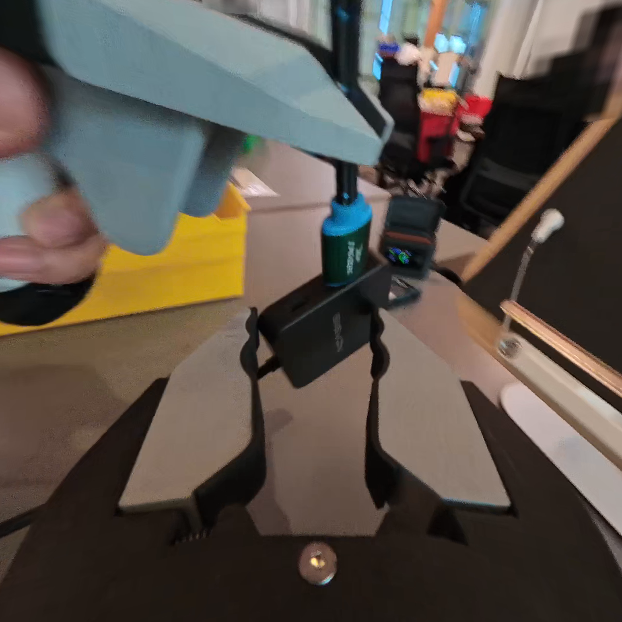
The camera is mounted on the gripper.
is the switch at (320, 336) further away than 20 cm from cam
No.
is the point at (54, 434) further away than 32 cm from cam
No.
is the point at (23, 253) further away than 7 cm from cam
Yes.
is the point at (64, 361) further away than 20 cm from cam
Yes.
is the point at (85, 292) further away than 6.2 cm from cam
Yes.
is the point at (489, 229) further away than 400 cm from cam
No.
